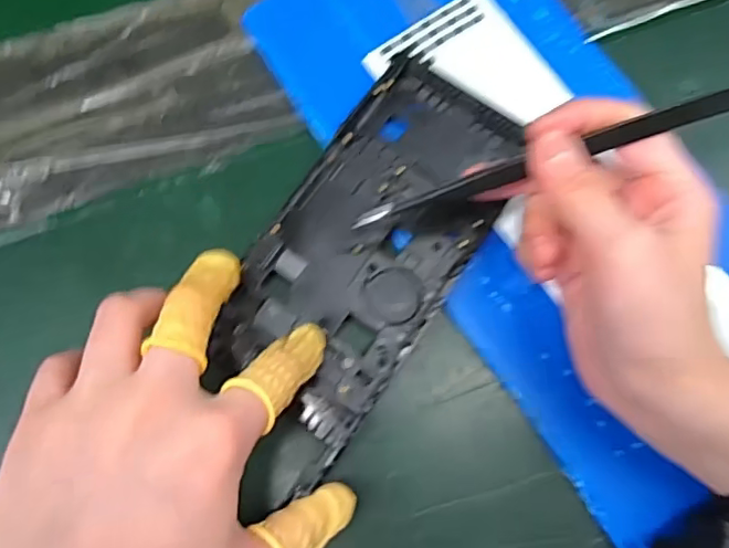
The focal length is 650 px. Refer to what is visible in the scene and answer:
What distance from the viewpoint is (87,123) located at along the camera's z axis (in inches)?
11.10

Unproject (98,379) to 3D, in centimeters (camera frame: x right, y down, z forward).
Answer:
(-7.7, 3.1, 18.8)

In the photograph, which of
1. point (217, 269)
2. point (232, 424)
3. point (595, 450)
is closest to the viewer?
point (232, 424)

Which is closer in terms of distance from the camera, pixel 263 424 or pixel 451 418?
pixel 263 424

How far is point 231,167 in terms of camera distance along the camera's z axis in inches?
10.99

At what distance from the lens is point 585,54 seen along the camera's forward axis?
297mm

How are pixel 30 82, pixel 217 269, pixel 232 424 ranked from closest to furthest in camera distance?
1. pixel 232 424
2. pixel 217 269
3. pixel 30 82

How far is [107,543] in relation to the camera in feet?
0.50

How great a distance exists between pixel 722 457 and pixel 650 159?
0.10 m

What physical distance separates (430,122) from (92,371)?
0.555 feet

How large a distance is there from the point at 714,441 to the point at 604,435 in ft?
0.15

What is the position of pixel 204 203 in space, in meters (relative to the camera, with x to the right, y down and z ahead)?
(-0.067, -0.030, 0.274)

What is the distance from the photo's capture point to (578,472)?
249 mm

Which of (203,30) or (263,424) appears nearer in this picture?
(263,424)

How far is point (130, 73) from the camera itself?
28.9 cm

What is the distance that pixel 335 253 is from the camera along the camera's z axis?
26.1cm

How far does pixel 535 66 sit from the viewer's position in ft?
0.95

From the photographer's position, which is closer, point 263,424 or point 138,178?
point 263,424

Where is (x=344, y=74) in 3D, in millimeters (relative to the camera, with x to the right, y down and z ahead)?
(-9, -88, 287)

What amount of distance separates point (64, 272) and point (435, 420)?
0.16 m

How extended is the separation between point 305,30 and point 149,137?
0.08 metres

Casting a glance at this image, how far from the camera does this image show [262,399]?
0.19 meters

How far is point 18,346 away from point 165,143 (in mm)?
102
